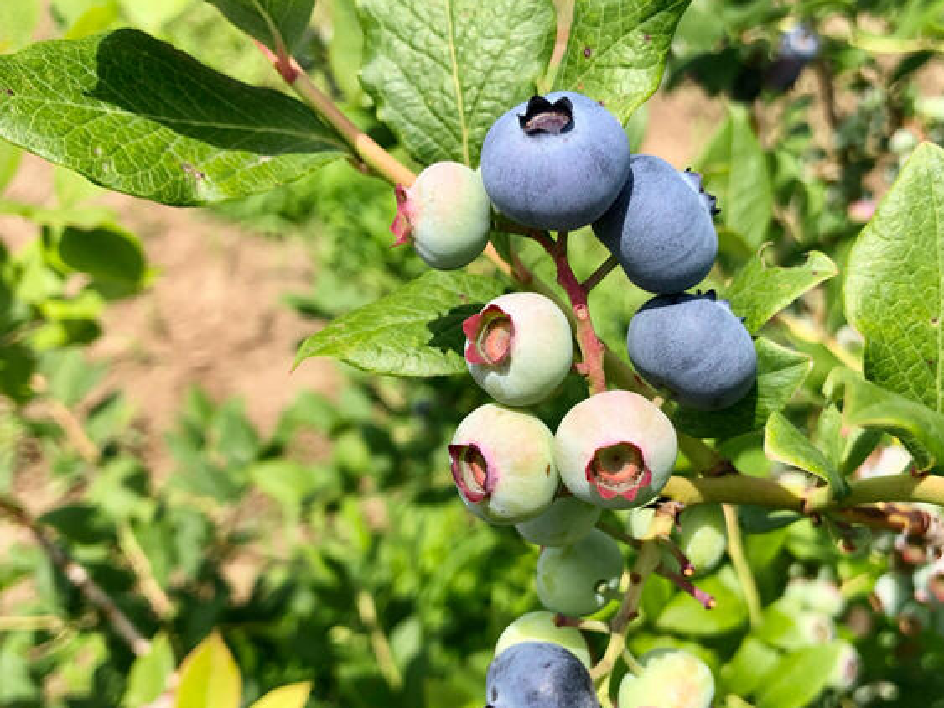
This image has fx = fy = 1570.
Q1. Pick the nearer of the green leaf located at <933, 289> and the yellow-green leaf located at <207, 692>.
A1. The green leaf is nearer the lens.

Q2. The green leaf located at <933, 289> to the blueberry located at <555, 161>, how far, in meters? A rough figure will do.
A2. Estimated: 0.05 m.

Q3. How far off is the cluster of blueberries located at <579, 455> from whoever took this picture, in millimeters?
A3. Somewhere near 169 mm.

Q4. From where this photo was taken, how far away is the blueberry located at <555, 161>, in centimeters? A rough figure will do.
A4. Approximately 16 cm.

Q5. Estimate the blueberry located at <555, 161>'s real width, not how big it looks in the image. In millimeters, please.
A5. About 16 mm.

